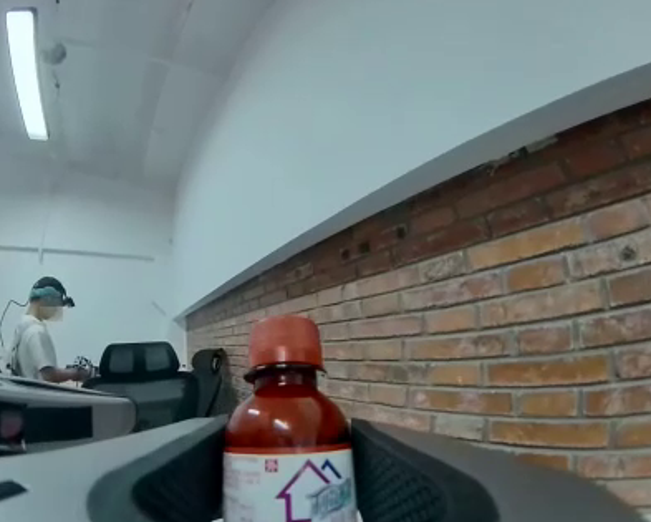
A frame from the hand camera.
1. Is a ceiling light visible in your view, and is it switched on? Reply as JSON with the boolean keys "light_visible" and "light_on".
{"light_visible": true, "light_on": true}
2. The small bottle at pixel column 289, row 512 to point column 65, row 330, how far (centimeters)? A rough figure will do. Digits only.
309
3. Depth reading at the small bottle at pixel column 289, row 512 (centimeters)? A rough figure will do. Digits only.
5
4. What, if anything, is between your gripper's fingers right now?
A reddish-brown bottle with a red cap and a white label is between the fingers.
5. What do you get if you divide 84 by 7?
12
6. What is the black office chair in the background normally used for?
It is normally used for sitting on, such as while working at a desk.
